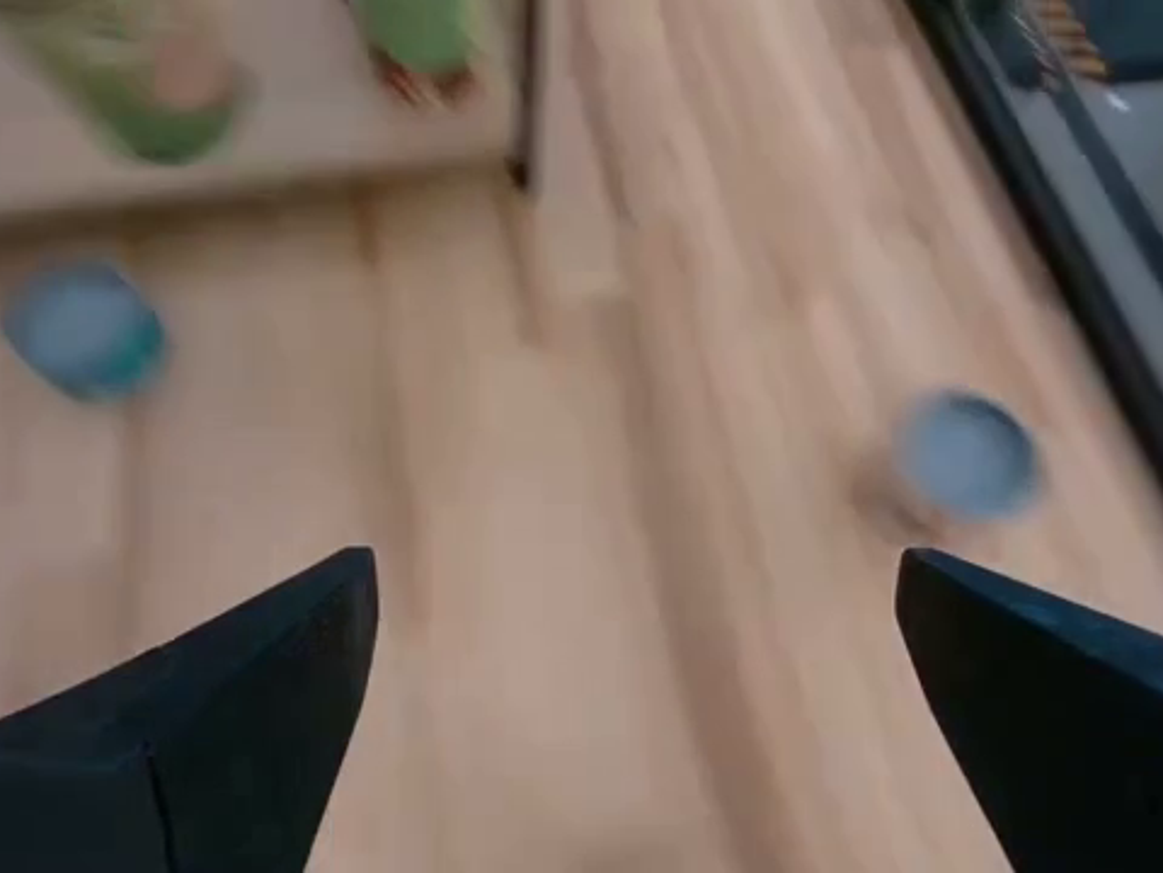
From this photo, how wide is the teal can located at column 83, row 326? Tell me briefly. 7.4 cm wide.
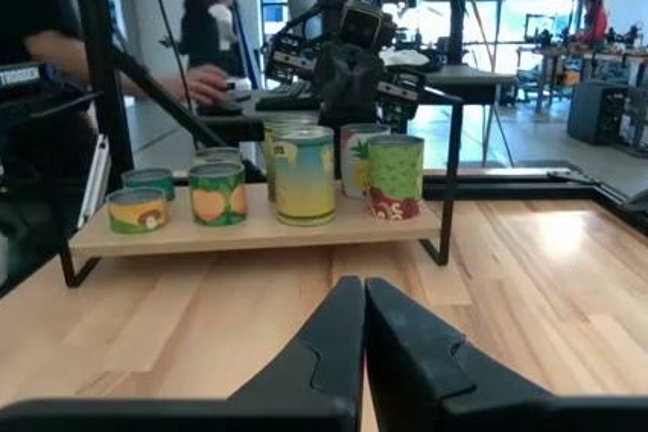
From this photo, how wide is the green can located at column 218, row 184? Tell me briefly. 5.7 cm wide.
